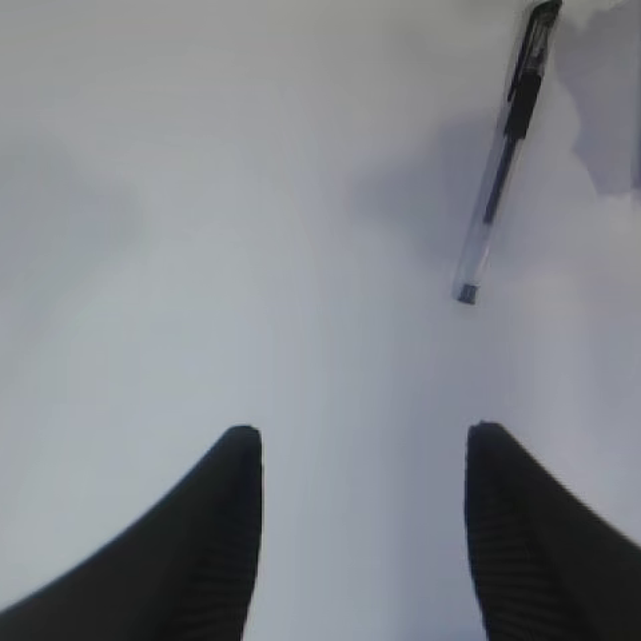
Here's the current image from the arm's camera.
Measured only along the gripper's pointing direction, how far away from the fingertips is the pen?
About 22.7 centimeters.

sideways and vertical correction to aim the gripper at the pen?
Right by 7.9 centimeters, then up by 6.1 centimeters.

